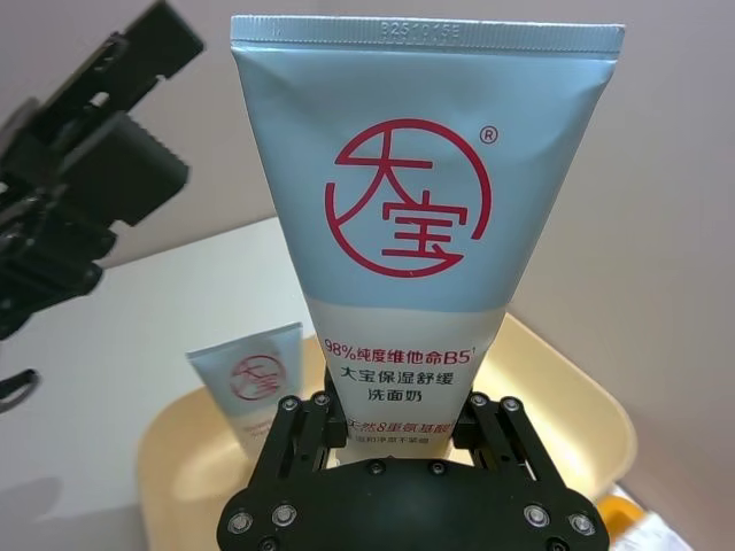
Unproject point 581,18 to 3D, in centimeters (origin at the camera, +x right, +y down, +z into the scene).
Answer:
(13.4, -16.3, 28.3)

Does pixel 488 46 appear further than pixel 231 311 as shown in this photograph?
No

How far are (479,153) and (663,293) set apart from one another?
27.3 cm

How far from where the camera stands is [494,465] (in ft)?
0.440

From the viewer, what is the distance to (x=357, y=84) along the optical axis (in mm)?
81

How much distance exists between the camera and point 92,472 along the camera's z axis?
439 mm

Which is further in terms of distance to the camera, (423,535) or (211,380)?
(211,380)

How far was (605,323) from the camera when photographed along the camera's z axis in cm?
34.8

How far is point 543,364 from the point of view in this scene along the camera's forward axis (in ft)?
1.374

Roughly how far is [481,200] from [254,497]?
91 mm

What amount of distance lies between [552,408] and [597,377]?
66mm

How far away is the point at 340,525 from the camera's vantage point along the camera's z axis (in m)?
0.107

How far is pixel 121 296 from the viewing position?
2.060 ft

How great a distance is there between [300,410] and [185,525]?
0.314 m

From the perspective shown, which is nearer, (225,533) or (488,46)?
(488,46)

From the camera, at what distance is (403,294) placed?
11.1 cm

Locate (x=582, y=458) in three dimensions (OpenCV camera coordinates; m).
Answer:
(0.189, 0.162, 0.396)

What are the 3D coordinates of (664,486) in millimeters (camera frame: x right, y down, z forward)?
(232, 166, 352)

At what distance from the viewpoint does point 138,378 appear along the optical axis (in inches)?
20.46

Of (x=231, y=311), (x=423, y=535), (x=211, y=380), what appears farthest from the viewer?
(x=231, y=311)

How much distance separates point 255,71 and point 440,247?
52mm

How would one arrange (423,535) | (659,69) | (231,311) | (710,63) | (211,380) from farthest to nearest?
(231,311) → (211,380) → (659,69) → (710,63) → (423,535)

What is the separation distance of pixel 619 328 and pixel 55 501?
1.709 feet
